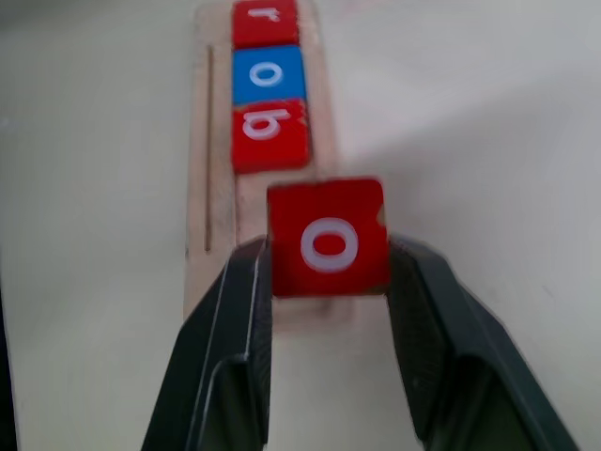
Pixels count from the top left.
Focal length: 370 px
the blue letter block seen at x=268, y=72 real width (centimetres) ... 3.1
